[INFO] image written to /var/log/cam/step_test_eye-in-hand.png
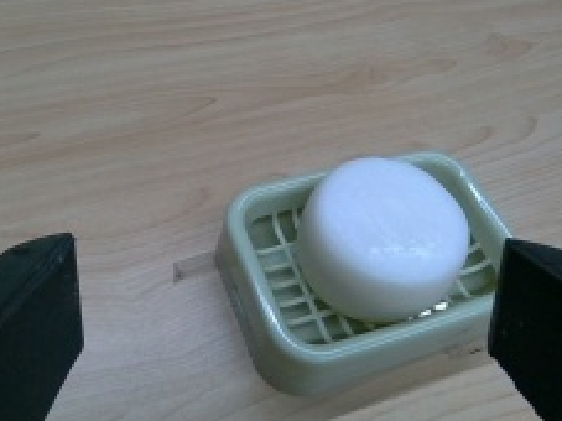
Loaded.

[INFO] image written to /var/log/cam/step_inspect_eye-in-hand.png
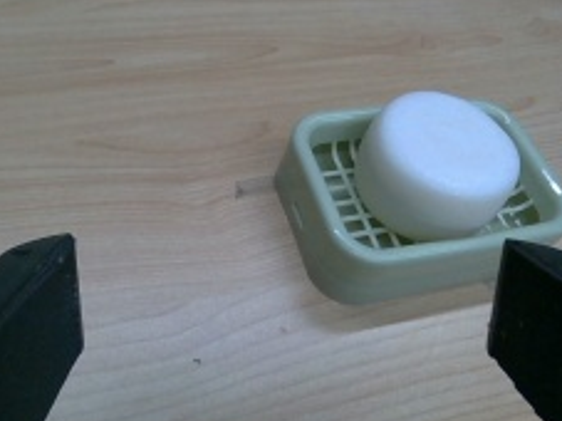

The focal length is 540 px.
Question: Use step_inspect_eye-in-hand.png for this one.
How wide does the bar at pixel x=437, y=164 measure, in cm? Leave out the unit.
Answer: 6.2

